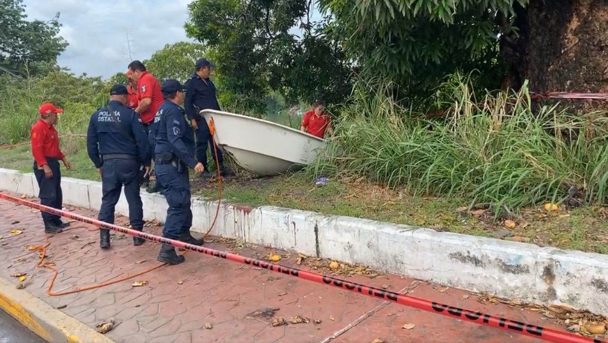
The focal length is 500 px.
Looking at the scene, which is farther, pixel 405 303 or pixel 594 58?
pixel 594 58

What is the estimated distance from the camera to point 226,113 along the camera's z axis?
6.06m

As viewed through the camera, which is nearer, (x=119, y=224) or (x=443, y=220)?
(x=443, y=220)

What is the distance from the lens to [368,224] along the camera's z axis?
4.41 meters

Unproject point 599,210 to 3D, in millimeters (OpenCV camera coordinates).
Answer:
(2347, 309, 3990)

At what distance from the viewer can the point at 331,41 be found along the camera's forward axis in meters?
8.95

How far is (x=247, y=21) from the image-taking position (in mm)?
9164

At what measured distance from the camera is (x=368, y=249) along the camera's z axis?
4379 mm

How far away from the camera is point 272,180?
666 cm

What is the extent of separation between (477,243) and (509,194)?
841 millimetres

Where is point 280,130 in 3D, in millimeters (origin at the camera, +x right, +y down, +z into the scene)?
(-300, -511, 6312)

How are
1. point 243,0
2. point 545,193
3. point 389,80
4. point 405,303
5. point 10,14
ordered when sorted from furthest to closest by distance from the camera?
point 10,14, point 243,0, point 389,80, point 545,193, point 405,303

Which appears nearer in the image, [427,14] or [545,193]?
[545,193]

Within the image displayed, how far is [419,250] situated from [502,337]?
1.01 meters

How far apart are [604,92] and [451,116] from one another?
150 centimetres

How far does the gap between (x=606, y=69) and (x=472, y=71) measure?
1818 millimetres

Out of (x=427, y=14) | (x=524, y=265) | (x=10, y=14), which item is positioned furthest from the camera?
(x=10, y=14)

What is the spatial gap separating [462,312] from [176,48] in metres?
26.9

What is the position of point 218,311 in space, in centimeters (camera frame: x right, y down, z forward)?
(-67, 109, 392)

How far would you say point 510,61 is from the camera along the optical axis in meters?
6.20

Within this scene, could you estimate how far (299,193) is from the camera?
5.84 m

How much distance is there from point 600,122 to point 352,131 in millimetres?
2562

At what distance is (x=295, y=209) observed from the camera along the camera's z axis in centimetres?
514
